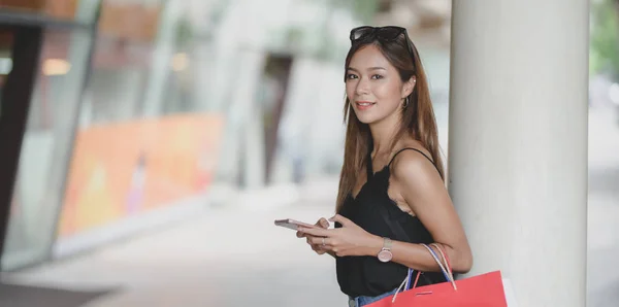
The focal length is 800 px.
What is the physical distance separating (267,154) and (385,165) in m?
13.9

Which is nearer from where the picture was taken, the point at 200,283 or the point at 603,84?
the point at 200,283

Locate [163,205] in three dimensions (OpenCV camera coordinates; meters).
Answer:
(-2.19, 0.78, 12.00)

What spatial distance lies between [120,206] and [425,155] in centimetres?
894

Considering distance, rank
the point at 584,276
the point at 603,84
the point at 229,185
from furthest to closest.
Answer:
the point at 603,84 → the point at 229,185 → the point at 584,276

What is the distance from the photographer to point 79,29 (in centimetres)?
884

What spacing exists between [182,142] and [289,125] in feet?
16.7

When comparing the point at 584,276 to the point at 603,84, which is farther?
the point at 603,84

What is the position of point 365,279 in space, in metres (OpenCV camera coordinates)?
(0.15, 0.34, 2.17)

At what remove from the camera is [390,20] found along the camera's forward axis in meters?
26.7

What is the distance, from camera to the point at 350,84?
2.25 m

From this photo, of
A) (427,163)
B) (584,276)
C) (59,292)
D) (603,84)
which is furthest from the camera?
(603,84)

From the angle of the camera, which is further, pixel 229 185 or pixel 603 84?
pixel 603 84

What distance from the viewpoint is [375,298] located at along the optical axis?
7.09 ft

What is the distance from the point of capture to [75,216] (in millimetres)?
9398

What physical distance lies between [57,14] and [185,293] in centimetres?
321

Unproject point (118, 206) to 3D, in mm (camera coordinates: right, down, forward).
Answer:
(-2517, 699, 10516)

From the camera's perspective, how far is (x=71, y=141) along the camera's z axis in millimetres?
9109

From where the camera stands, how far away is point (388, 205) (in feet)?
6.97

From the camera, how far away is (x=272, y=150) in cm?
1622

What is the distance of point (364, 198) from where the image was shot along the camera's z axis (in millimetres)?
2164

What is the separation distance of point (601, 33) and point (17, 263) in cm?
1335

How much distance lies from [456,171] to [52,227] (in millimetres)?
7094
